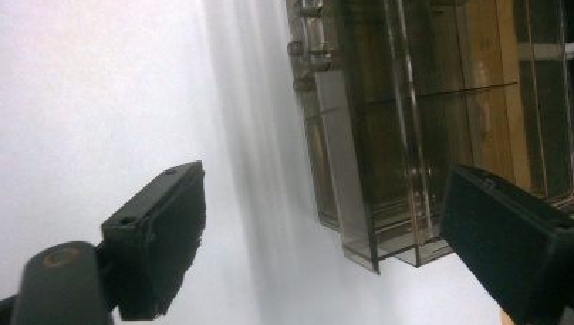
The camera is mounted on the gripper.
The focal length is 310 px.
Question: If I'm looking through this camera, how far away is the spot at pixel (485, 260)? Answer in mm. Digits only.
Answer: 78

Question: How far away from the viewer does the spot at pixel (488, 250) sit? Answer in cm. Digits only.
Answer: 7.6

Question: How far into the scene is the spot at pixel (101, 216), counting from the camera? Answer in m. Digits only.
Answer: 0.191

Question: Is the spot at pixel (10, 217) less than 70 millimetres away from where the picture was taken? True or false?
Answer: false

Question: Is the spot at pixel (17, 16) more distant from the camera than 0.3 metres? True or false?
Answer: false

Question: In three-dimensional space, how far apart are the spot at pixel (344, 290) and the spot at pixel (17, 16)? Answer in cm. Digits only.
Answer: 28.1

